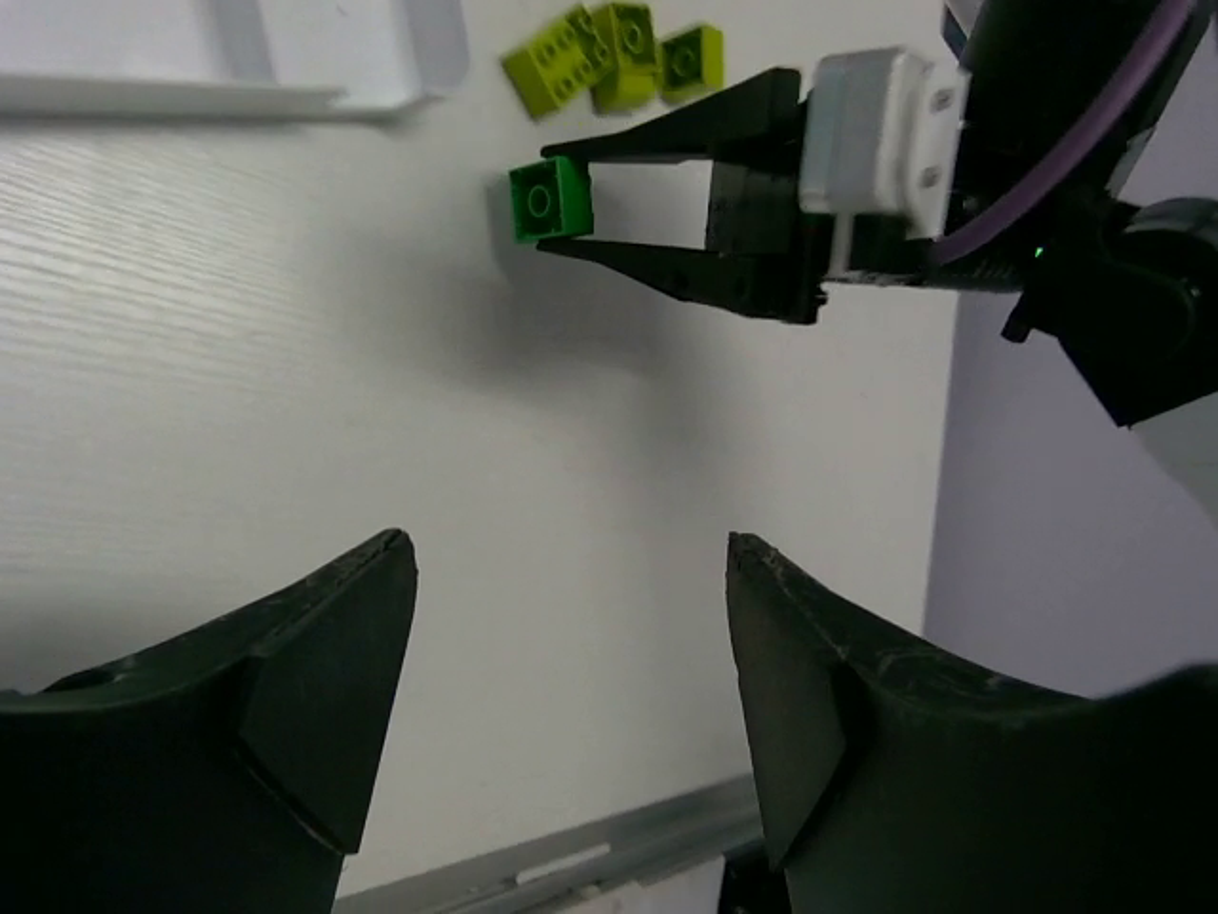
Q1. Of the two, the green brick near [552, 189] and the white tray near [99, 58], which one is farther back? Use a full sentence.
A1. Measured from the camera, the farther of the green brick near [552, 189] and the white tray near [99, 58] is the green brick.

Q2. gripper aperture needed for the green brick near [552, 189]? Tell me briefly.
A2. For the green brick near [552, 189], the width is 1.4 inches.

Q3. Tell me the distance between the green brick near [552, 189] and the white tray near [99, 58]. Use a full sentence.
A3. Taking depth into account, the green brick near [552, 189] and the white tray near [99, 58] are 6.4 inches apart.

